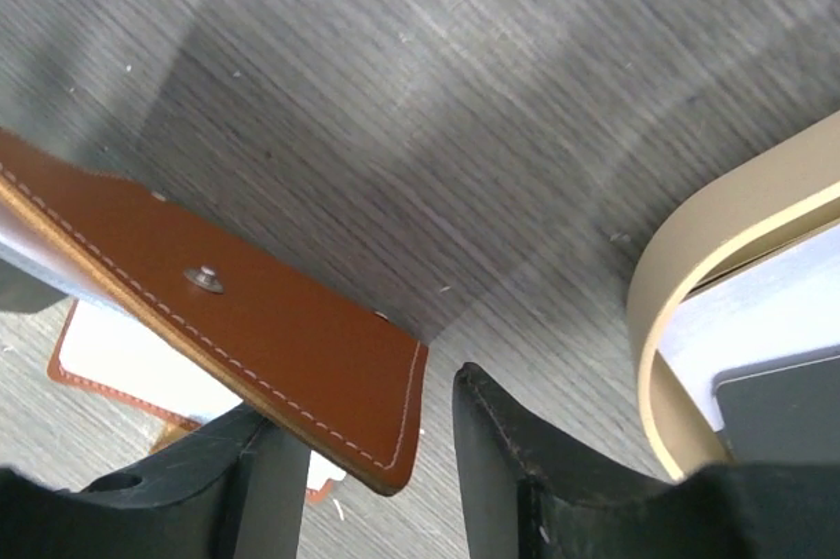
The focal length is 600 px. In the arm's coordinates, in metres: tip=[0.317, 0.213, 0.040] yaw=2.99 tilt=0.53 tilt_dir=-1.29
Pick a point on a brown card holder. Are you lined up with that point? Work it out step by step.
Brown card holder: pixel (303, 353)
Going straight down, the gripper lands at: (392, 349)
Offset right in the image ≈ -0.010 m
Offset up in the image ≈ 0.018 m
Image right, in the arm's axes = (cos(yaw), sin(yaw)) = (cos(2.99), sin(2.99)) = (-0.989, 0.151)
Image up, in the arm's axes = (-sin(yaw), cos(yaw)) = (-0.151, -0.989)
Move = offset right × image right + offset up × image up = -0.010 × (-0.989, 0.151) + 0.018 × (-0.151, -0.989) = (0.007, -0.019) m
Goal = tip + move = (0.317, 0.213) + (0.007, -0.019) = (0.324, 0.194) m
Length of the move = √(0.007² + (-0.019)²) = 0.02025 m
Lined up (within 0.02 m)? 0.02025 ≥ 0.02, so no
